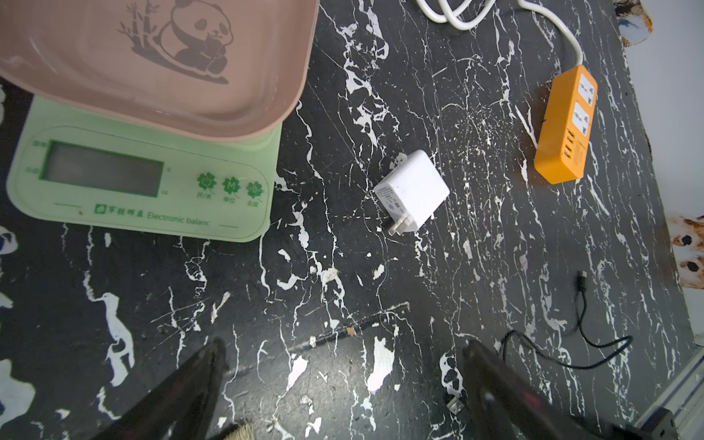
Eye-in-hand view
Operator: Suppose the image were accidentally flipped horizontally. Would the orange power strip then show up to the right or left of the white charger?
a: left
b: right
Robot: a
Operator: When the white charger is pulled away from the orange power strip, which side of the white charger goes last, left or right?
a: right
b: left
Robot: a
